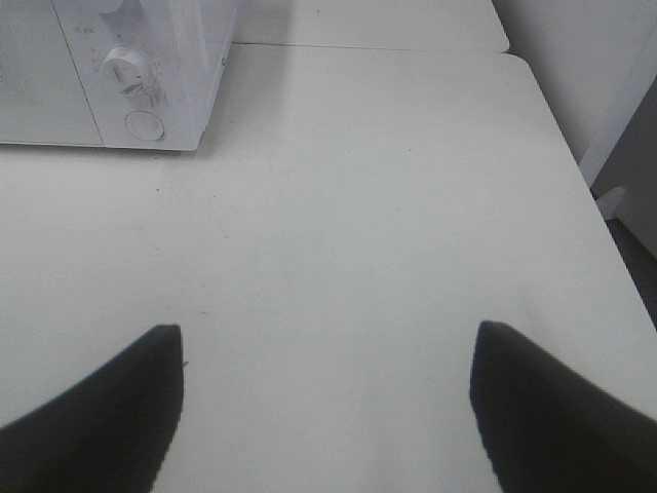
Q1. What depth would a depth sensor at the camera report for the microwave at pixel (x=175, y=91)?
A1. 18 inches

Q2. What lateral offset do the fingertips have to make up to be aligned with the microwave at pixel (x=175, y=91)?
A2. left 5 inches

